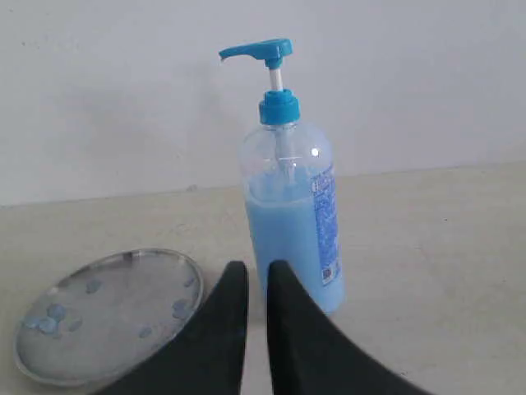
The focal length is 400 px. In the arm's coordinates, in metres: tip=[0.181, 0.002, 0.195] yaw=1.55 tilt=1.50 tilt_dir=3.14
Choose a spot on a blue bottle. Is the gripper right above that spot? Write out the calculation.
Blue bottle: at (292, 169)
Going straight down, the gripper lands: below the image
Gap right in the image ≈ 0.017 m
Gap up in the image ≈ 0.220 m
Image right, in the arm's axes = (cos(yaw), sin(yaw)) = (cos(1.55), sin(1.55)) = (0.021, 1.000)
Image up, in the arm's axes = (-sin(yaw), cos(yaw)) = (-1.000, 0.021)
Move = gap right · image right + gap up · image up = 0.017 · (0.021, 1.000) + 0.220 · (-1.000, 0.021) = (-0.220, 0.022) m
Target = tip + move = (0.181, 0.002) + (-0.220, 0.022) = (-0.039, 0.024) m
Length of the move = √((-0.220)² + 0.022²) = 0.221 m
Lined up (within 0.02 m)? 0.221 ≥ 0.02, so no
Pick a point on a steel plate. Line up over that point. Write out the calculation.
Steel plate: at (124, 305)
Going straight down, the gripper lands: below the image
Gap right in the image ≈ -0.201 m
Gap up in the image ≈ 0.281 m
Image right, in the arm's axes = (cos(yaw), sin(yaw)) = (cos(1.55), sin(1.55)) = (0.021, 1.000)
Image up, in the arm's axes = (-sin(yaw), cos(yaw)) = (-1.000, 0.021)
Move = gap right · image right + gap up · image up = -0.201 · (0.021, 1.000) + 0.281 · (-1.000, 0.021) = (-0.285, -0.195) m
Target = tip + move = (0.181, 0.002) + (-0.285, -0.195) = (-0.104, -0.193) m
Length of the move = √((-0.285)² + (-0.195)²) = 0.345 m
Lined up before moving (within 0.02 m)? 0.345 ≥ 0.02, so no
